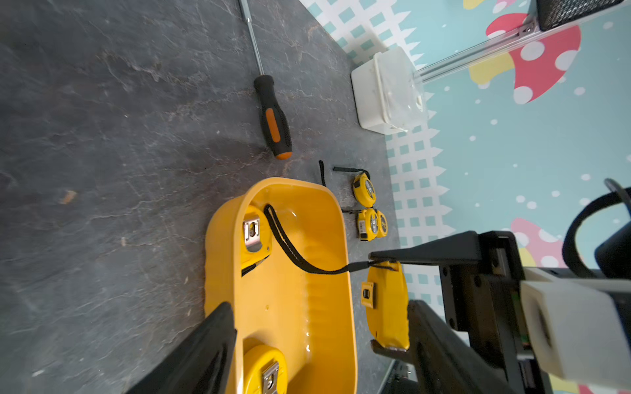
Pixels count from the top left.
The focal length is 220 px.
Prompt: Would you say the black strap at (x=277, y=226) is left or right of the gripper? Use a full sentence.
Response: To bring the tool in line with the black strap at (x=277, y=226), nudge it left.

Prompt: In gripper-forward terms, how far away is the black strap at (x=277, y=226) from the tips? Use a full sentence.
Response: Along where the gripper points, the separation between its tips and the black strap at (x=277, y=226) is 13.8 centimeters.

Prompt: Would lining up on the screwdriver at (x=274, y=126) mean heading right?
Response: Nope

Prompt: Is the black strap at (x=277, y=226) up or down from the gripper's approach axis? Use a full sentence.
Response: To aim directly at the black strap at (x=277, y=226), the end effector must shift, in its own frame, down.

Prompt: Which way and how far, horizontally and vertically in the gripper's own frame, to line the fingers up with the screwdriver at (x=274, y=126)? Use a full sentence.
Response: The sideways and vertical offset from the gripper's axis to the screwdriver at (x=274, y=126) is 5.2 centimeters to the left and 3.3 centimeters up.

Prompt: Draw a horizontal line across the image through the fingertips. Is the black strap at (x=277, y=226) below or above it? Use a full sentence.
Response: In the image, the black strap at (x=277, y=226) is above the fingertips.

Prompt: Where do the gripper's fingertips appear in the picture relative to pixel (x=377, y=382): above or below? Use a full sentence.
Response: The gripper's fingertips appear above pixel (x=377, y=382) in the picture.

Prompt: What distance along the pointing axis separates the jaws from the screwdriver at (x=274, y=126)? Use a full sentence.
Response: Moving straight along its axis, the tool tip reaches the level of the screwdriver at (x=274, y=126) after 20.5 centimeters.

